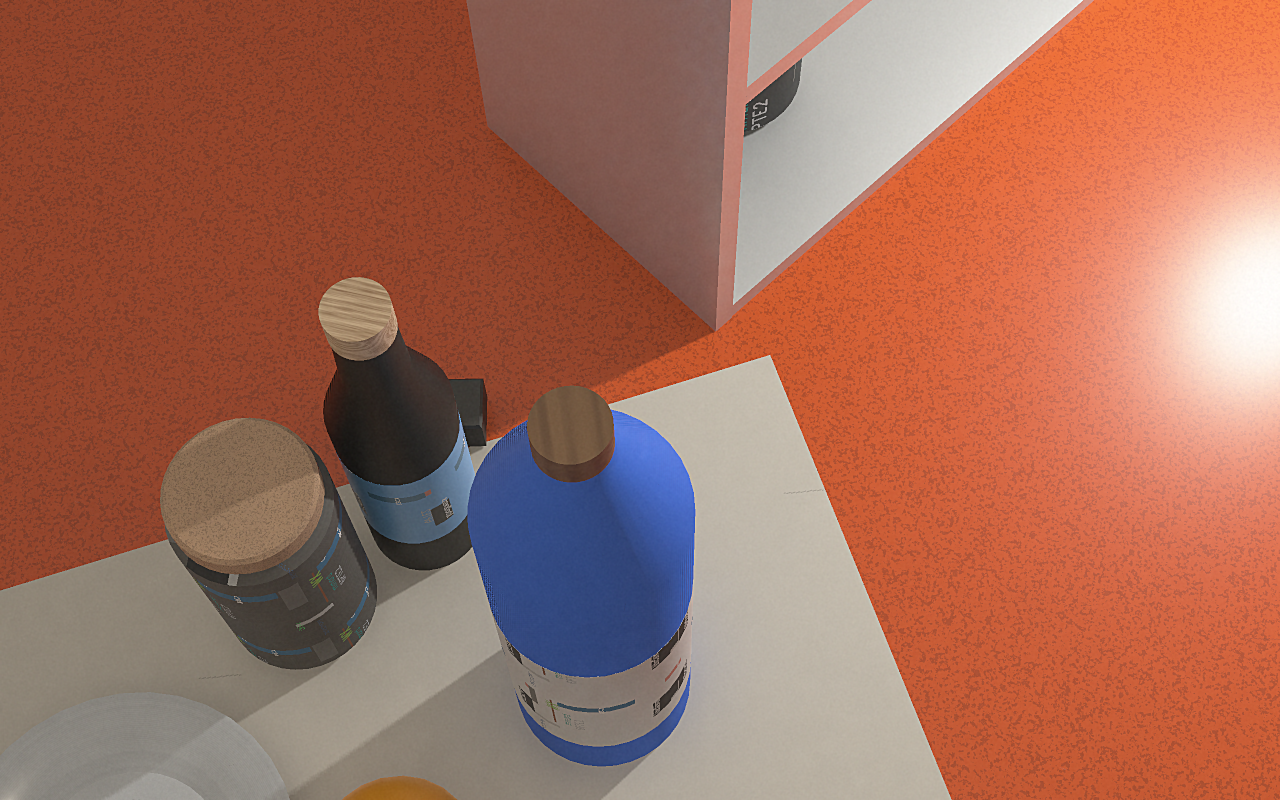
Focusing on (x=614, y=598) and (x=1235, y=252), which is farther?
(x=1235, y=252)

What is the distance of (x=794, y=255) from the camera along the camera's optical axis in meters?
0.98

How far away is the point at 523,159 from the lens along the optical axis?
1018 millimetres

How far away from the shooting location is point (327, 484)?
78.5 cm

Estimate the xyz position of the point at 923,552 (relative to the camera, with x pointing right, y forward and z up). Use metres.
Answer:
(0.148, 0.910, -0.079)

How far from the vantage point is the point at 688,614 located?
2.449 feet

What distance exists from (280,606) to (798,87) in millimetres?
439

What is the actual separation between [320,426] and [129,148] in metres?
0.22

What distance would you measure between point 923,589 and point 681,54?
1.015 feet

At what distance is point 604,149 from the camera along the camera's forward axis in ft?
3.00

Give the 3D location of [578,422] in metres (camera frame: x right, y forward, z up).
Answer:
(-0.021, 0.602, -0.008)

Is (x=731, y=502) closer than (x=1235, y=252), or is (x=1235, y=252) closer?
(x=731, y=502)

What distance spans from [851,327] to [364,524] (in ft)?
0.94

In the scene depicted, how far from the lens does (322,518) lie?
77.7 centimetres

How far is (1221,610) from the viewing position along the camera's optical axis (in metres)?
0.89

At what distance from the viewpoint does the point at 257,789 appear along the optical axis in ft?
2.79

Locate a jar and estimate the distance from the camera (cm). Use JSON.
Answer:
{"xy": [269, 542], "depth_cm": 75.5}

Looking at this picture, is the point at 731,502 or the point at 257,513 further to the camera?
the point at 731,502
